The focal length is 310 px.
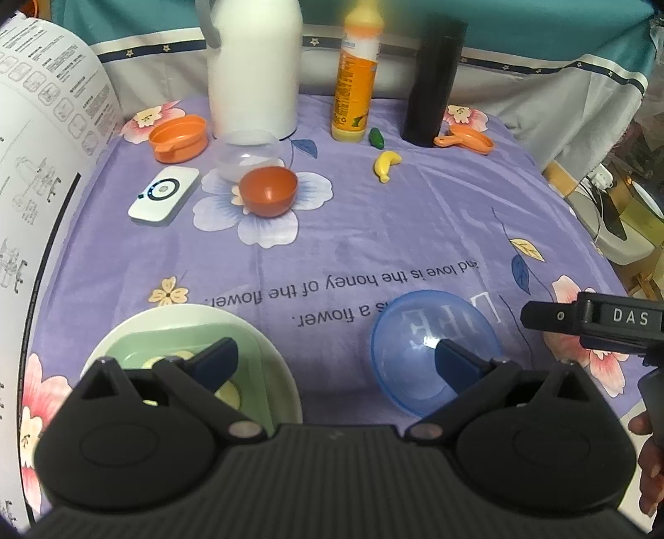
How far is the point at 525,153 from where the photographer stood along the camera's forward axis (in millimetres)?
545

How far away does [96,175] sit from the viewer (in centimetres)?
34.0

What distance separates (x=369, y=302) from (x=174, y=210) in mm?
238

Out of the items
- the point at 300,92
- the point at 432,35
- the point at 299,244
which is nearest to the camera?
the point at 299,244

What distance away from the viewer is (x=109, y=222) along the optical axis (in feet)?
0.975

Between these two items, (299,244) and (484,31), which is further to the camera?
(484,31)

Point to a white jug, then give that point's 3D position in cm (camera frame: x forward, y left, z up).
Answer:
(252,66), at (33.2, 10.7, 26.2)

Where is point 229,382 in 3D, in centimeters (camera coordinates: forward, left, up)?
(20.3, 7.6, -8.5)

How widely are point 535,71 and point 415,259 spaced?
0.518 meters

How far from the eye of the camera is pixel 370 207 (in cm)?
35.9

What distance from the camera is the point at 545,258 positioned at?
337mm

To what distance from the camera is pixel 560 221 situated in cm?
39.9

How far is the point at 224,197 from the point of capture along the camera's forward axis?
347 mm

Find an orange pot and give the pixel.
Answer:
(179,136)

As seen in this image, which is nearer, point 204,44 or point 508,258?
point 508,258

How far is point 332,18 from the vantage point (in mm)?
389

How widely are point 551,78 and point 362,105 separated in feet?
1.581

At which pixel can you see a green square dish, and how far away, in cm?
(252, 368), 21.0 cm

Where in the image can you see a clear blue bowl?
(419, 328)

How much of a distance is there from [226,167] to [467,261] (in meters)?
0.318

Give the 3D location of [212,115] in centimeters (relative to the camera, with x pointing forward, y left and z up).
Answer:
(40.2, 18.5, 23.0)

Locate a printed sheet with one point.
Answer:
(37, 165)

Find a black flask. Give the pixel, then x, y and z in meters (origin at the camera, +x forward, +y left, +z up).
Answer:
(431, 78), at (0.387, -0.147, 0.283)
